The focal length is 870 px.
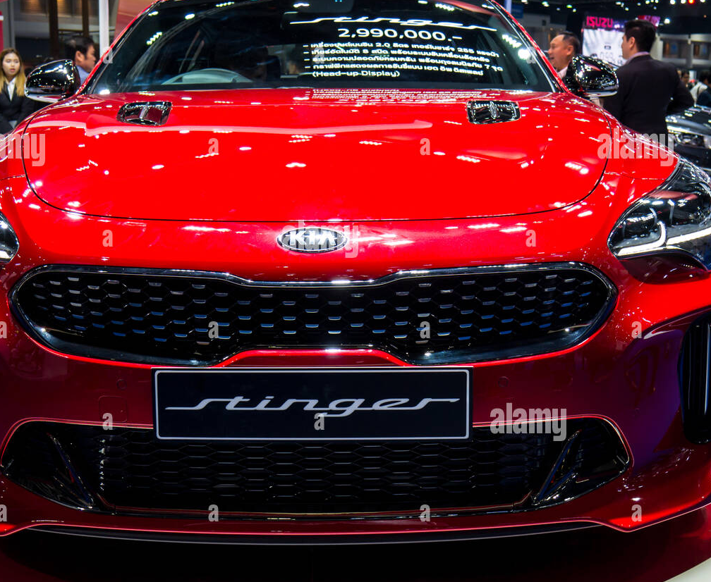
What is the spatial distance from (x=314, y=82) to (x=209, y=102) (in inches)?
15.6

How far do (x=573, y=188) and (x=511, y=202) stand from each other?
0.47ft

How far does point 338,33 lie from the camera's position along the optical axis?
2508 millimetres

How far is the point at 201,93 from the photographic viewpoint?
2173 millimetres

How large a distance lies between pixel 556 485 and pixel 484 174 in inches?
21.5

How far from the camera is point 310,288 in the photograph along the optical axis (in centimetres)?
136

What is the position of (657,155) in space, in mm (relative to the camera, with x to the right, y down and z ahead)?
(614, -277, 1782)

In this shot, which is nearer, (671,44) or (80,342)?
(80,342)

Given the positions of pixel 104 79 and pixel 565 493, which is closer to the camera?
pixel 565 493

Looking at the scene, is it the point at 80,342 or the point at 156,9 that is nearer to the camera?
the point at 80,342

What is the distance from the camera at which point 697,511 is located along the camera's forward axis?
2.06 m

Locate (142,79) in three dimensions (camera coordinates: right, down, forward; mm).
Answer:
(-613, -607, 2451)

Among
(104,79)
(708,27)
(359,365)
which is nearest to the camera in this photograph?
(359,365)

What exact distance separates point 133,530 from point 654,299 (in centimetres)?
95

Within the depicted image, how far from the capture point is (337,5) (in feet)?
8.62

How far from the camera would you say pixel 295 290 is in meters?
1.37

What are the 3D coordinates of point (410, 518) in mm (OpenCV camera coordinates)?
(89, 374, 1437)

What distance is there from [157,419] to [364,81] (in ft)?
4.18

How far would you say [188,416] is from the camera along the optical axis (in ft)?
4.54

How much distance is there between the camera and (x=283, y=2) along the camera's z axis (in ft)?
8.69

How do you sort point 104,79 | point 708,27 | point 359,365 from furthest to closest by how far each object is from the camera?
point 708,27
point 104,79
point 359,365

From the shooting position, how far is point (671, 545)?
1.87m

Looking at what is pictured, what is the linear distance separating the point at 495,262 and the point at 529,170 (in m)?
0.27
